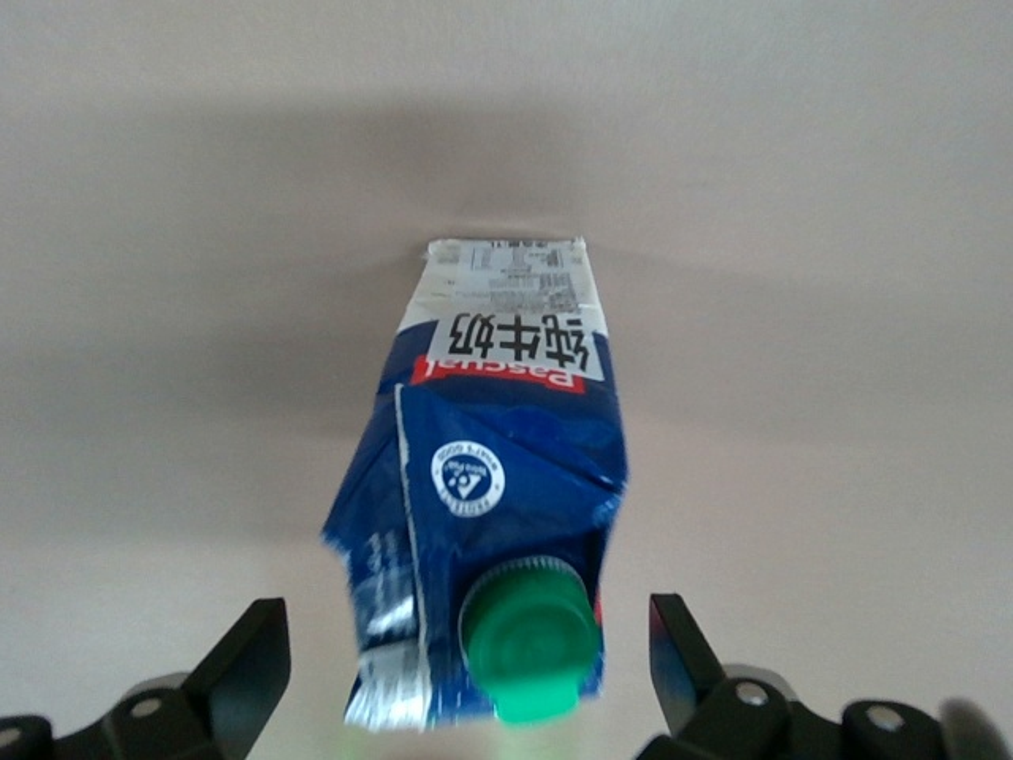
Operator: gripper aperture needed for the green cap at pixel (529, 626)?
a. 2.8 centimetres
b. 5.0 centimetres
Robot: a
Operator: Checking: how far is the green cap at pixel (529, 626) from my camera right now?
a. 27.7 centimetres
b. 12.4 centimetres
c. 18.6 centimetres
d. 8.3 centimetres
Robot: b
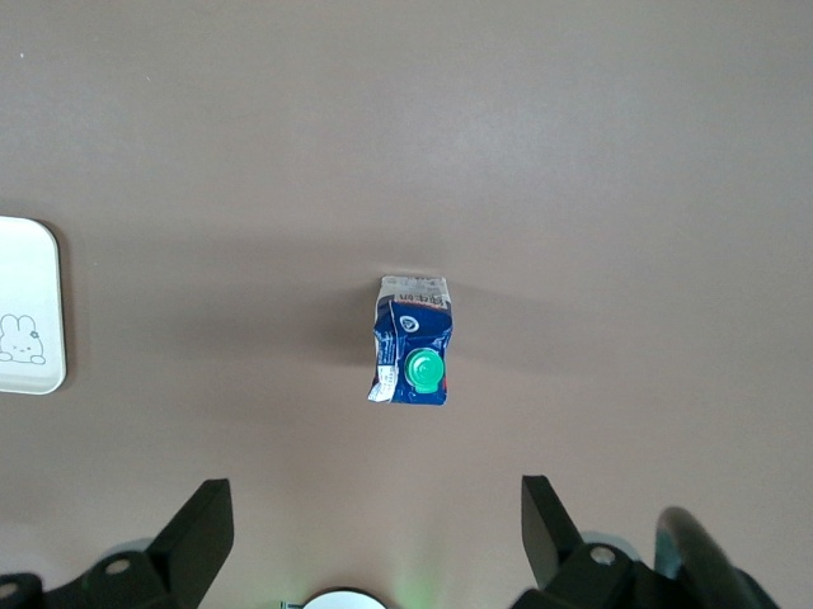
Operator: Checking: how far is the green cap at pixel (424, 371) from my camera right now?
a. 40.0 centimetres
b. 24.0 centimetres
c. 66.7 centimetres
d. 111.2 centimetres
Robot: a
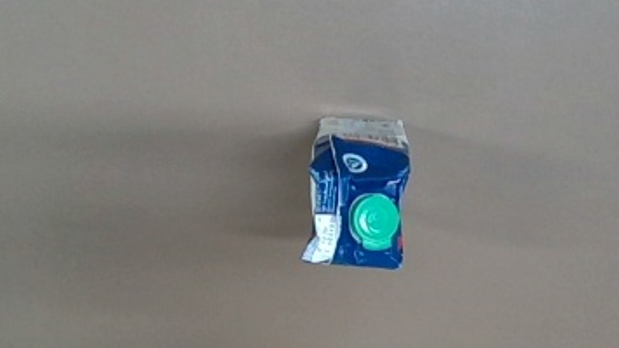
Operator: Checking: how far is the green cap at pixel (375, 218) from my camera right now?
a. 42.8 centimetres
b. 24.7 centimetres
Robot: a
